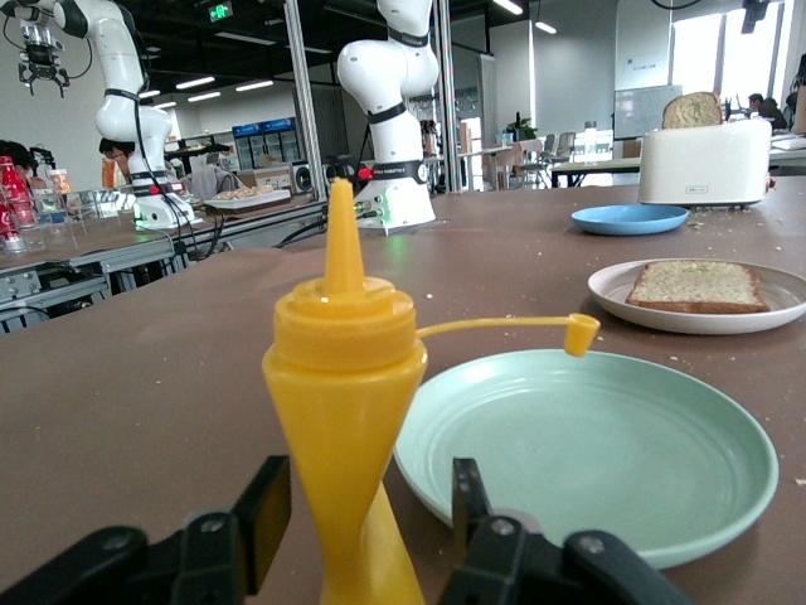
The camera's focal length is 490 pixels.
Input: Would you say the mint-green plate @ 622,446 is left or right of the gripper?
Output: Right
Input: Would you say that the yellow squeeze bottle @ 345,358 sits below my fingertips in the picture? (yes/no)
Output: No
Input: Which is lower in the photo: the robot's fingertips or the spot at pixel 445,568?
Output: The spot at pixel 445,568
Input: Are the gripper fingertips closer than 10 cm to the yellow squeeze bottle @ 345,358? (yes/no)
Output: Yes
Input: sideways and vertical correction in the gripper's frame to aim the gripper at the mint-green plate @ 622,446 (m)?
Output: Right: 0.139 m / down: 0.037 m
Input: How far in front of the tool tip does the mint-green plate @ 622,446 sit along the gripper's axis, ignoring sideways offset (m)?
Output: Roughly 0.116 m
